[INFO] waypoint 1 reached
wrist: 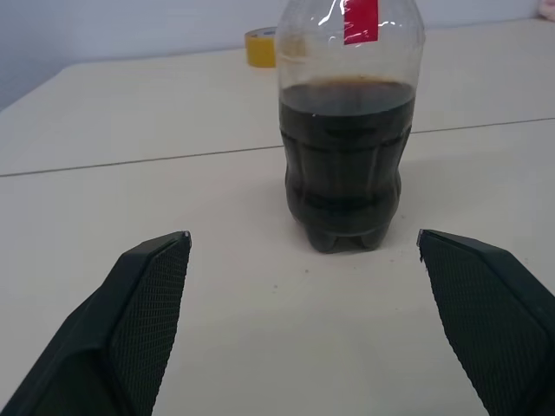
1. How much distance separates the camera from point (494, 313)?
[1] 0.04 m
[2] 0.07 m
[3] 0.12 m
2
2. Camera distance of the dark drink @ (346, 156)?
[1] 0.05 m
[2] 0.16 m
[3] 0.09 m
2
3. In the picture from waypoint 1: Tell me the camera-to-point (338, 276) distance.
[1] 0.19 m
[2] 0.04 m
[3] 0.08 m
1
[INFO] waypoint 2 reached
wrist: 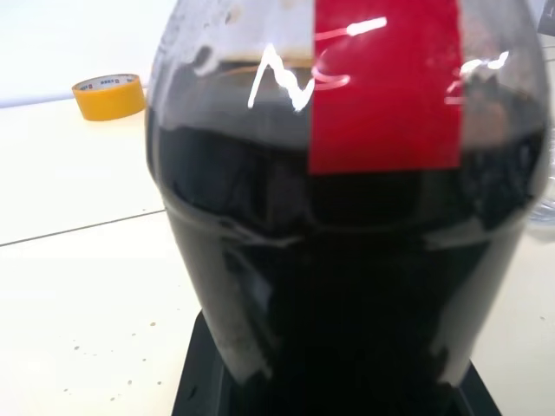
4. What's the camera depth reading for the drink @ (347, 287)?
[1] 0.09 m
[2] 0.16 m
1
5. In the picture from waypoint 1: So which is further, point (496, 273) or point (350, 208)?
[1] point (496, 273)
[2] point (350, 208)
2
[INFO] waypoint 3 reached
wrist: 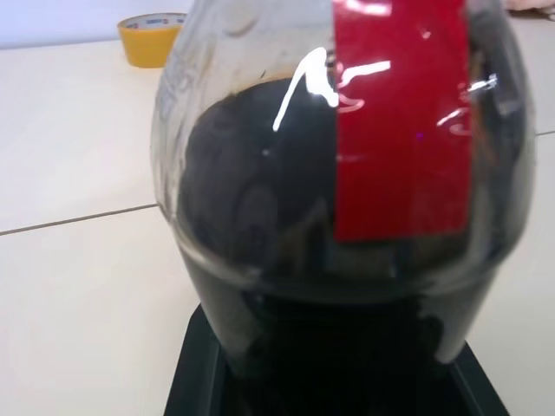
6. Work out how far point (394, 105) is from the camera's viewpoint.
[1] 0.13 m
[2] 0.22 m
1
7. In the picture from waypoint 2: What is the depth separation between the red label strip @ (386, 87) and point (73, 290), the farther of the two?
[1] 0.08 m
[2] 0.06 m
2
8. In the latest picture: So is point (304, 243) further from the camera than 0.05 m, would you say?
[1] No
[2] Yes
2
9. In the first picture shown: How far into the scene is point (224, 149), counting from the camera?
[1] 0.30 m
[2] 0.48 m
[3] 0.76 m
1
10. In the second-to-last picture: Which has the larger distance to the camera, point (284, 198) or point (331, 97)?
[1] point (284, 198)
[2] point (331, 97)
2
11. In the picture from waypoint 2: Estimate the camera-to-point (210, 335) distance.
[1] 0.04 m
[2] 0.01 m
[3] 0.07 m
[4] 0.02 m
3
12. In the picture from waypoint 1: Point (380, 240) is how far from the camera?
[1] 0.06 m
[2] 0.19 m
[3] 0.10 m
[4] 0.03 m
2
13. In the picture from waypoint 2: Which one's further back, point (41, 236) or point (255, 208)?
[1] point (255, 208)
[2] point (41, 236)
2
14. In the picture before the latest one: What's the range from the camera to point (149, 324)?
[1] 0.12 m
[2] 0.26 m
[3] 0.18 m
3
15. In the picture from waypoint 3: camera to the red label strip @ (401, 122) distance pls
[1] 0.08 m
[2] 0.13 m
2
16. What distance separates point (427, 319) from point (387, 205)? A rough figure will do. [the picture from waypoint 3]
0.04 m
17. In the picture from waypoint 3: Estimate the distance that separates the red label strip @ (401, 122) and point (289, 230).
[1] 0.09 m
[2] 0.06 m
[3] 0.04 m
2
